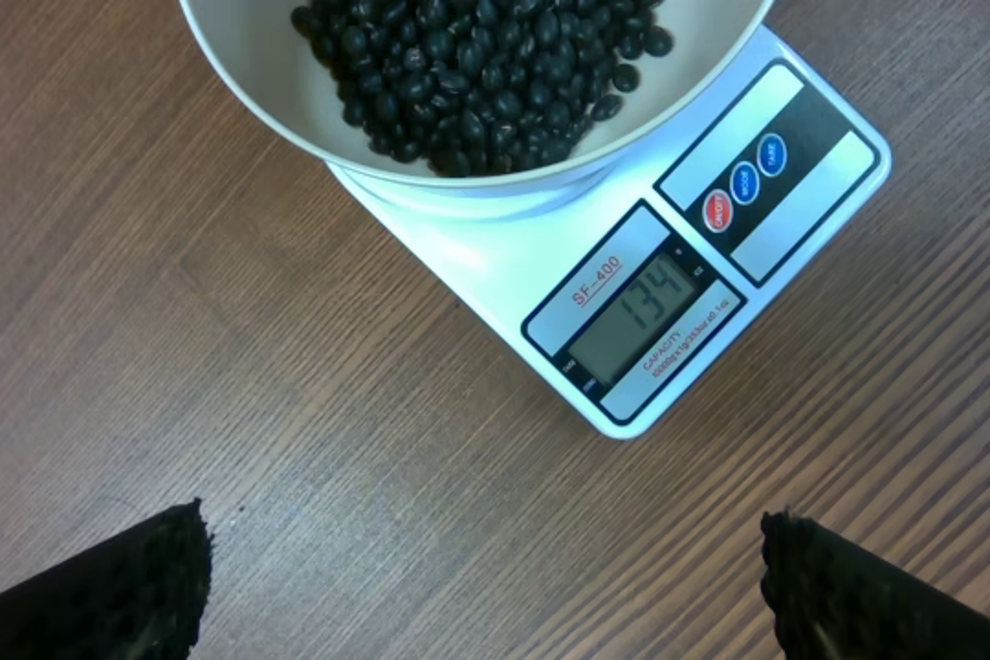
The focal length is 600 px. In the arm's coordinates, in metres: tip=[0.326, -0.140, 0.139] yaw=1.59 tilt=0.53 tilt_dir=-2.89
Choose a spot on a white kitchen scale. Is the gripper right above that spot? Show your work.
White kitchen scale: pixel (622, 281)
Going straight down, the gripper lands at: (547, 436)
Error right in the image ≈ 0.029 m
Error up in the image ≈ 0.060 m
Image right, in the arm's axes = (cos(yaw), sin(yaw)) = (cos(1.59), sin(1.59)) = (-0.019, 1.000)
Image up, in the arm's axes = (-sin(yaw), cos(yaw)) = (-1.000, -0.019)
Move = error right × image right + error up × image up = 0.029 × (-0.019, 1.000) + 0.060 × (-1.000, -0.019) = (-0.061, 0.028) m
Goal = tip + move = (0.326, -0.140) + (-0.061, 0.028) = (0.265, -0.112) m
Distance to move = √((-0.061)² + 0.028²) = 0.067 m
Lined up (within 0.02 m)? 0.067 ≥ 0.02, so no
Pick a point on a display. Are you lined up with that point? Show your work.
Display: pixel (655, 296)
Going straight down, the gripper lands at: (547, 436)
Error right in the image ≈ 0.041 m
Error up in the image ≈ 0.055 m
Image right, in the arm's axes = (cos(yaw), sin(yaw)) = (cos(1.59), sin(1.59)) = (-0.019, 1.000)
Image up, in the arm's axes = (-sin(yaw), cos(yaw)) = (-1.000, -0.019)
Move = error right × image right + error up × image up = 0.041 × (-0.019, 1.000) + 0.055 × (-1.000, -0.019) = (-0.056, 0.040) m
Goal = tip + move = (0.326, -0.140) + (-0.056, 0.040) = (0.270, -0.100) m
Distance to move = √((-0.056)² + 0.040²) = 0.069 m
Lined up (within 0.02 m)? 0.069 ≥ 0.02, so no
